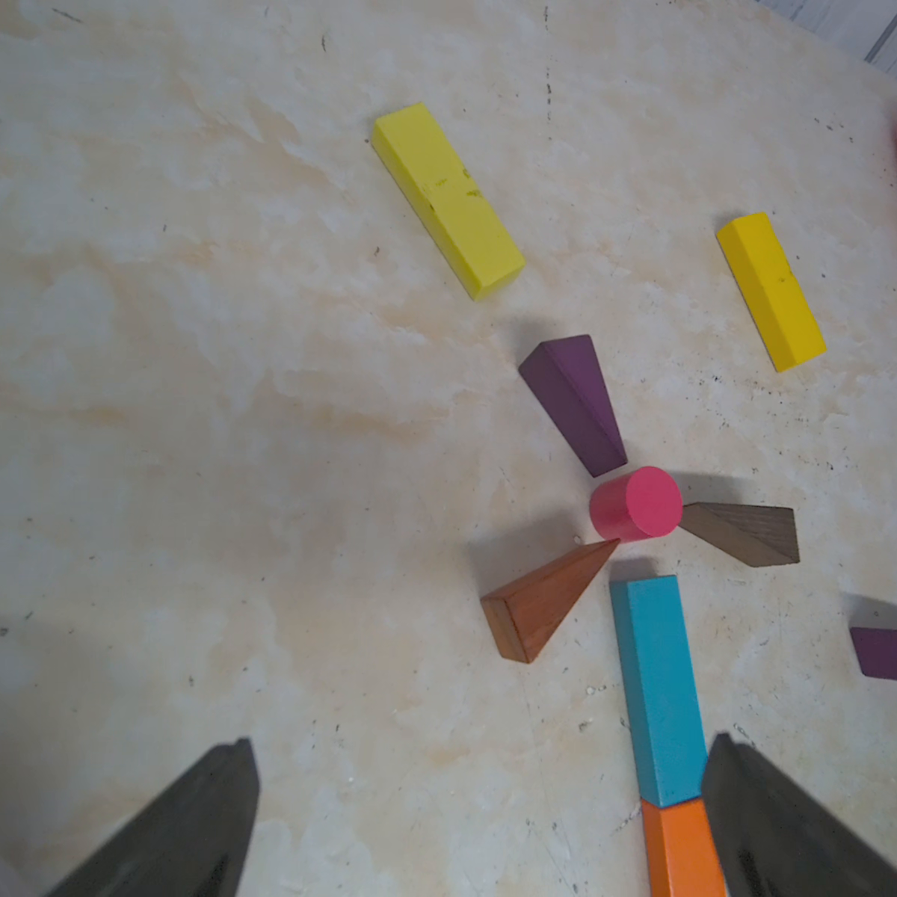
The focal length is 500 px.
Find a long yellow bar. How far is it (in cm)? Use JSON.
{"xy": [750, 244], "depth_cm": 29.8}
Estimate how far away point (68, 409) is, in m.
0.183
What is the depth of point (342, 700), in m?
0.193
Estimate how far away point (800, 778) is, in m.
0.254
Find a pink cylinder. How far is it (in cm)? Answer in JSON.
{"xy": [636, 506], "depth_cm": 21.9}
